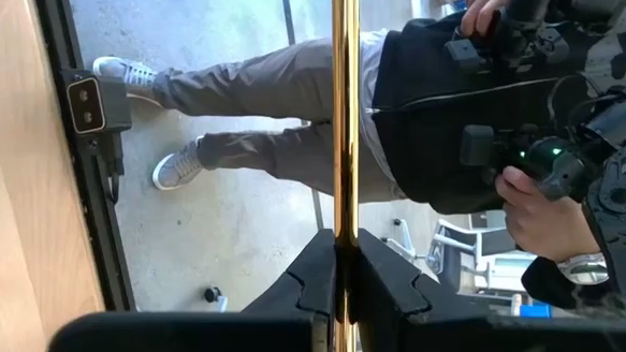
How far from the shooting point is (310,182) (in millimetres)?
1029

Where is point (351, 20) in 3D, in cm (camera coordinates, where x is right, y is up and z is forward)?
(0.9, 3.5, 8.0)

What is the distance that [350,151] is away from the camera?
0.086 meters

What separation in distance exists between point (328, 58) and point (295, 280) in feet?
2.698

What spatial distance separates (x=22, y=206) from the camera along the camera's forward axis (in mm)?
279

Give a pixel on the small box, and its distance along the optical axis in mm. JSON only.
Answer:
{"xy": [88, 103], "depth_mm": 292}

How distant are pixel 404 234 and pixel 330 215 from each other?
3.511ft

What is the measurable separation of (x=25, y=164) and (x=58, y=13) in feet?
0.468

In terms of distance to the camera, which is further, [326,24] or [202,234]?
[326,24]

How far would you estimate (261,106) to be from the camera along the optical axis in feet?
3.233

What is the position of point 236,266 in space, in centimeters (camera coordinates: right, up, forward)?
(-34.7, -41.3, 156.6)

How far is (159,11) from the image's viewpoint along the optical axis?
51.88 inches

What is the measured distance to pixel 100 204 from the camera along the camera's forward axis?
331 mm

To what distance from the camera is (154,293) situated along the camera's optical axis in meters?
1.193

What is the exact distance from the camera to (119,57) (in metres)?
1.172

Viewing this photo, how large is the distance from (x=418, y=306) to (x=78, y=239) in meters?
0.346

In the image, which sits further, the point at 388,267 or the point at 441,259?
the point at 441,259
